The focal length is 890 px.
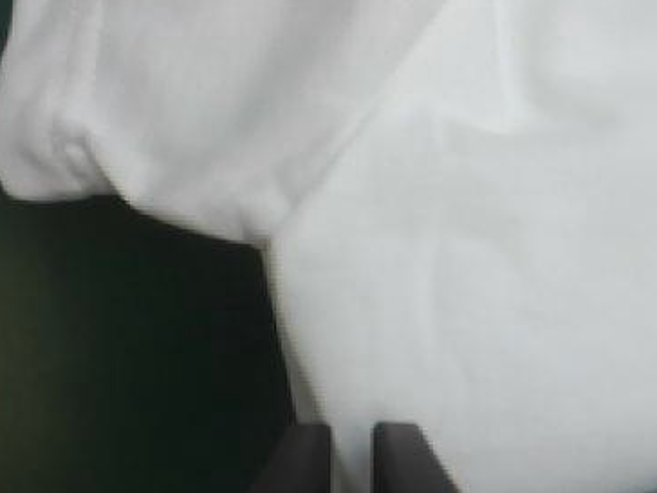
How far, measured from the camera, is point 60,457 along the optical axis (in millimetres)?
202

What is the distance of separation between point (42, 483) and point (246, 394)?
50mm

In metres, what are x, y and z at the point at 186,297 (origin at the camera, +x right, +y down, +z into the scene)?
(-0.032, 0.011, 0.200)

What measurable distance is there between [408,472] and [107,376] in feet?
0.385

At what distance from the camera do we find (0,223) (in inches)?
7.77

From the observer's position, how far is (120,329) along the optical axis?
0.200 m

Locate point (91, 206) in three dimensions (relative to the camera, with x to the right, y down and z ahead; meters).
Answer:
(-0.052, -0.009, 0.197)

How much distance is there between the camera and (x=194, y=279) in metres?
0.199

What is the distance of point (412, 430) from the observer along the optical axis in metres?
0.113

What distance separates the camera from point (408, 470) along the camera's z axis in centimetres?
10.0

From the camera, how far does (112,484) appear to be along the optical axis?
0.666ft

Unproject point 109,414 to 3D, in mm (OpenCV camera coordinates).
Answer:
(-49, 38, 202)

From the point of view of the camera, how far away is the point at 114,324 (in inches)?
7.87

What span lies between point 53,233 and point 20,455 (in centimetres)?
5.1

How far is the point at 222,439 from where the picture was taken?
7.98 inches
